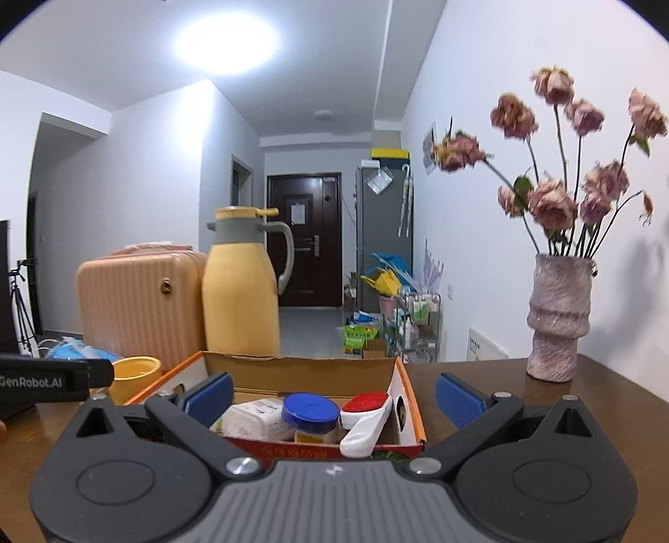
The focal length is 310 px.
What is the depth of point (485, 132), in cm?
115.1
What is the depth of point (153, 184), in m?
2.514
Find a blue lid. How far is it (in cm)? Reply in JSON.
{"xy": [312, 413], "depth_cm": 32.7}
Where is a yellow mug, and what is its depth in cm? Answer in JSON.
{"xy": [131, 379], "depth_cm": 34.7}
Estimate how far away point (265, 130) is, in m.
3.923
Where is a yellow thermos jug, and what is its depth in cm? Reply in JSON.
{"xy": [240, 289], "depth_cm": 49.8}
